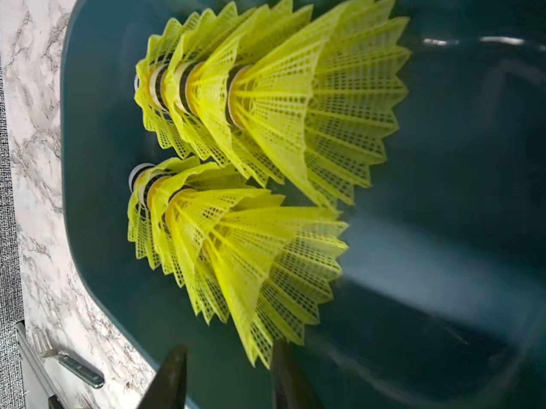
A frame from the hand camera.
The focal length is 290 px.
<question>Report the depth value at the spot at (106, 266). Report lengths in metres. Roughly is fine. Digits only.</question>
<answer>0.18</answer>
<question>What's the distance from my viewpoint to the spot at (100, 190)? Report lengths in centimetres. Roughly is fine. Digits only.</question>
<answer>18</answer>
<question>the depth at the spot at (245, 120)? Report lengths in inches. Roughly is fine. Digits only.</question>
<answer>4</answer>
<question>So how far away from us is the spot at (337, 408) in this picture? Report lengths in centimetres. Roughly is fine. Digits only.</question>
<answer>13</answer>
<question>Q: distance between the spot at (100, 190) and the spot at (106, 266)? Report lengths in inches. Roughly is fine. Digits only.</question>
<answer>2</answer>
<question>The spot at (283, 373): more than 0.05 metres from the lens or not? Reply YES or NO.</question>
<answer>YES</answer>
